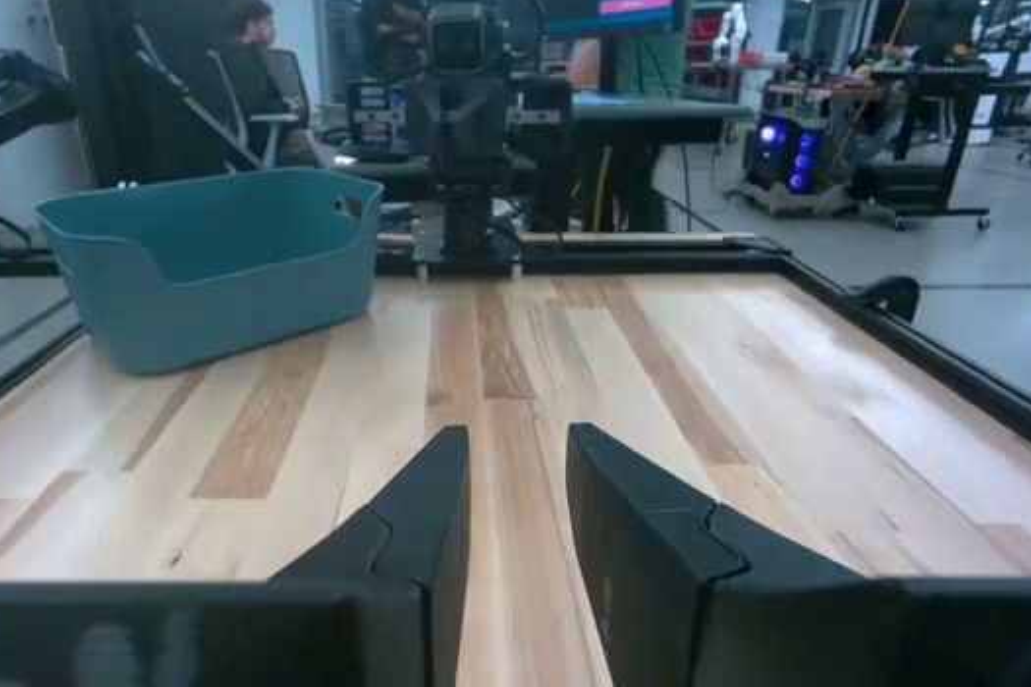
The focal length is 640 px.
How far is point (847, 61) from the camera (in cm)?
442.1
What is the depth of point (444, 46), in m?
0.531
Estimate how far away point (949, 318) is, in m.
2.880
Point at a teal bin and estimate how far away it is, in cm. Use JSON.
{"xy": [273, 277], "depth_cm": 52.9}
